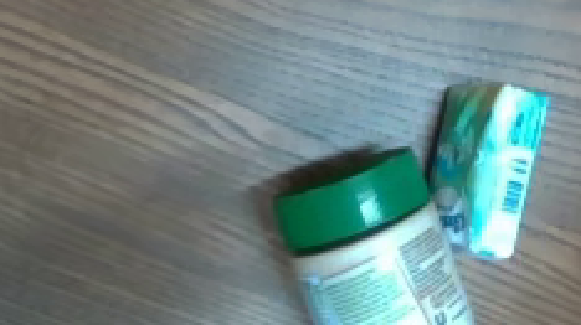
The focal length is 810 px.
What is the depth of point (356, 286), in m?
0.324
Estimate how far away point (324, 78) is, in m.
0.392
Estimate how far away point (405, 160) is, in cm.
33.9
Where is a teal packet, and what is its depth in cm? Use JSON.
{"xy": [492, 115], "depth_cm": 35.5}
